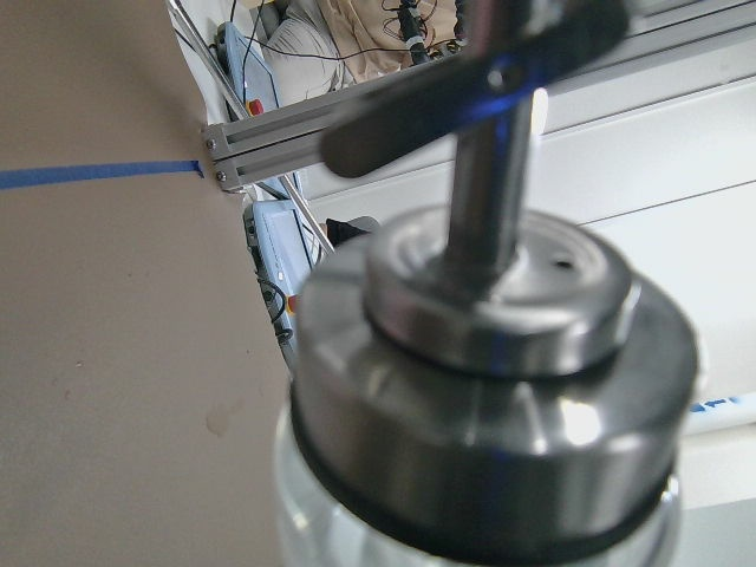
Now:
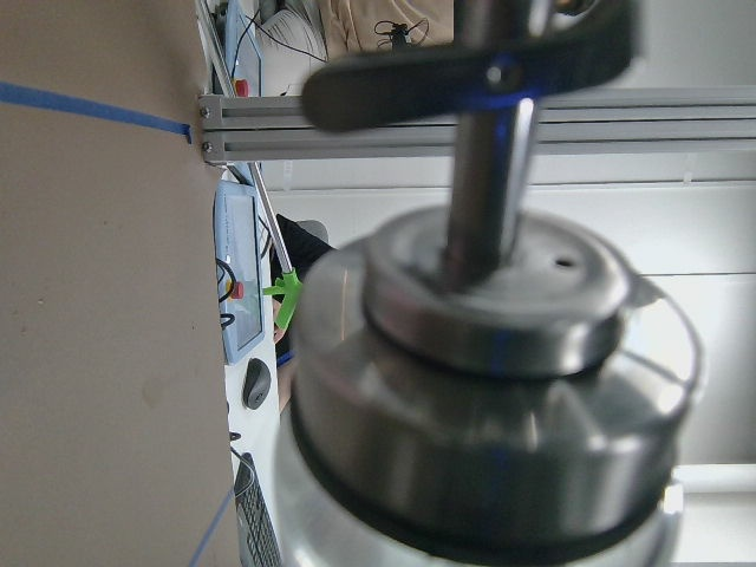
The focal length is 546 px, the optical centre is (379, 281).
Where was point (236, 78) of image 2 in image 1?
[248, 100]
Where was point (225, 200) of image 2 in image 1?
[264, 220]
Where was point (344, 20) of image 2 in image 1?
[346, 13]
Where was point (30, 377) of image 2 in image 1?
[84, 436]
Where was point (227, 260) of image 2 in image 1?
[279, 277]
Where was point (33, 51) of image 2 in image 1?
[17, 134]
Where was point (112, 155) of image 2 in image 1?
[123, 209]
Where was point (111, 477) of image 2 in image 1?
[191, 511]
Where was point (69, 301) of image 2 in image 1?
[109, 357]
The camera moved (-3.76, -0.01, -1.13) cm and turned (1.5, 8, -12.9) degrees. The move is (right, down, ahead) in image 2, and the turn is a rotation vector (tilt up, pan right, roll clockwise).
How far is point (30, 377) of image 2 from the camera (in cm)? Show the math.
In image 1: (84, 436)
Lens distortion: small
Without the rotation = (84, 436) rotated by (-1.5, -8, 12.9) degrees = (-58, 381)
Shift in x = -58 − 30 = -88 px
Pixels from centre = -58 − 379 = -437 px
Depth = (focal length × move right − pixels from centre × move ahead) / shift = (546 × (-3.76) − (-437) × (-1.13)) / (-88) = (-2052.96 − 493.81) / (-88) = -2546.77 / (-88) = 28.9 cm
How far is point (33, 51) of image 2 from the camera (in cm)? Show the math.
In image 1: (17, 134)
Lens distortion: small
Without the rotation = (17, 134) rotated by (-1.5, -8, 12.9) degrees = (-53, 41)
Shift in x = -53 − 33 = -86 px
Pixels from centre = -53 − 379 = -432 px
Depth = (focal length × move right − pixels from centre × move ahead) / shift = (546 × (-3.76) − (-432) × (-1.13)) / (-86) = (-2052.96 − 488.16) / (-86) = -2541.12 / (-86) = 29.5 cm
